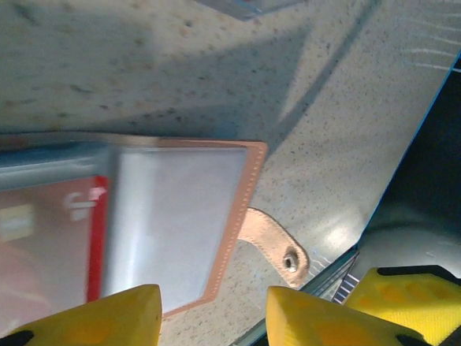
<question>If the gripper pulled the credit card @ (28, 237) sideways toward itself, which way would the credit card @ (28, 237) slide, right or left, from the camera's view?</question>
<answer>right</answer>
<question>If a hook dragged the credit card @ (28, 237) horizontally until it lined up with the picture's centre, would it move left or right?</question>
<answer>right</answer>
